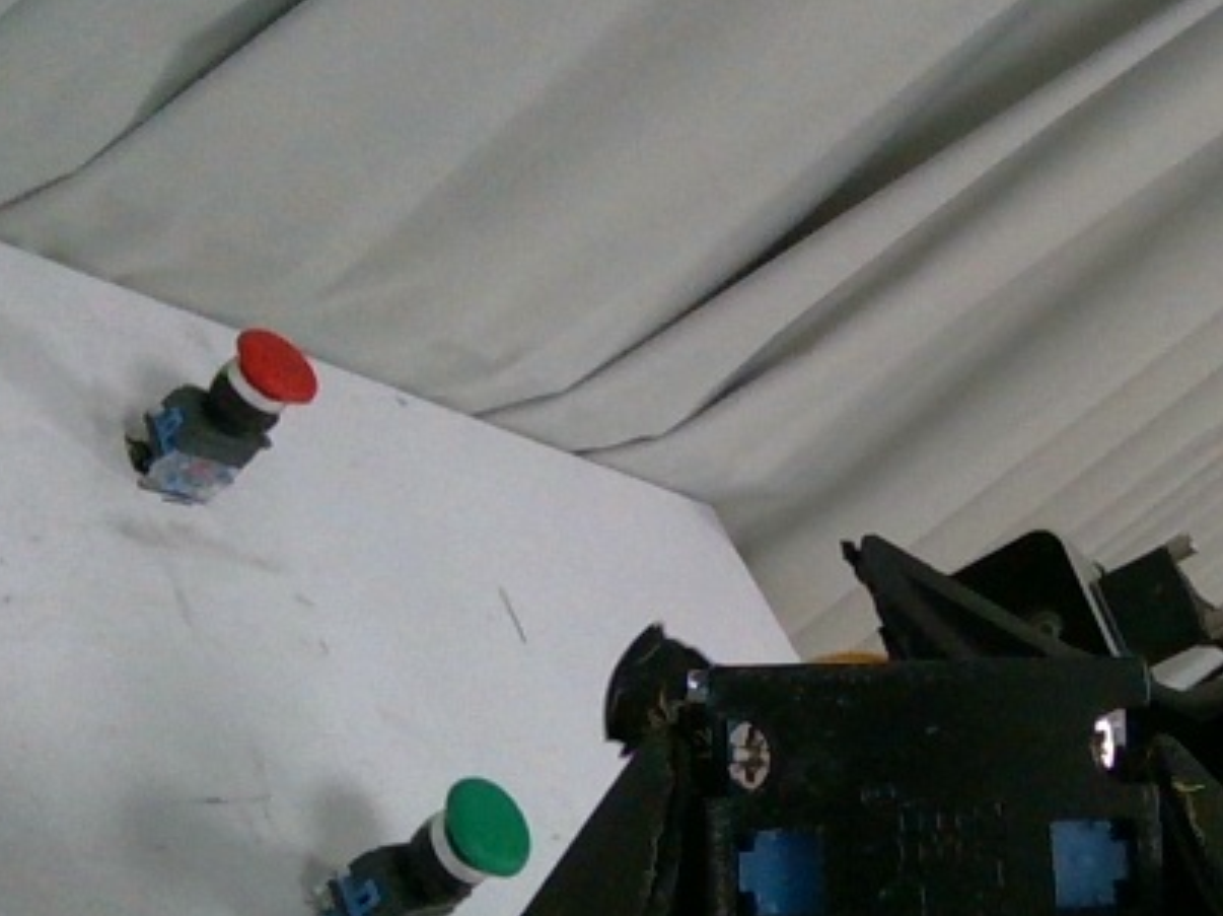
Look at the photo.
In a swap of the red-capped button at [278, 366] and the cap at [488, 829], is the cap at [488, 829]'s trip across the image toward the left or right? Left
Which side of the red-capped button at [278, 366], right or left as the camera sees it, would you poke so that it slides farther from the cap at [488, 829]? Right
